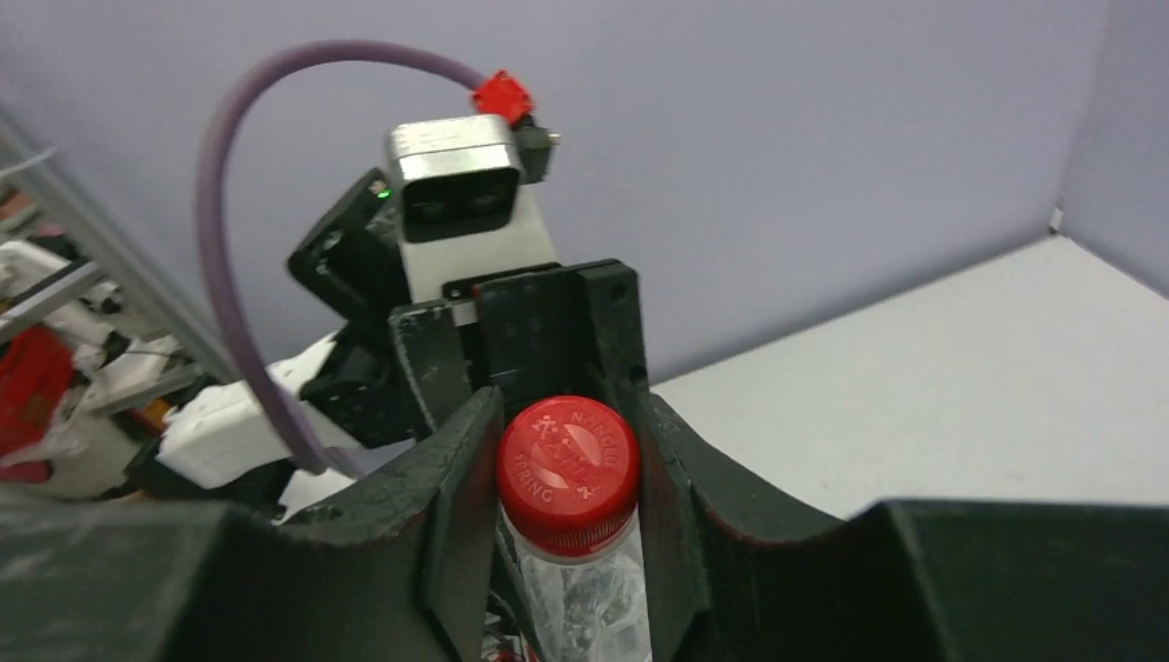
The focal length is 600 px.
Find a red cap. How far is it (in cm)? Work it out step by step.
Position in the image: (565, 468)
Edge pixels: (567, 396), (567, 556)
Apparent size = 556 - 396 = 160 px
True size ≈ 3.3 cm
Distance = focal length · true size / apparent size = 600 · 3.3 / 160 = 12.4 cm
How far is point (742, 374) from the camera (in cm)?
79.7
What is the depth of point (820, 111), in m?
0.641
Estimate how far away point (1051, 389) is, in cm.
64.9
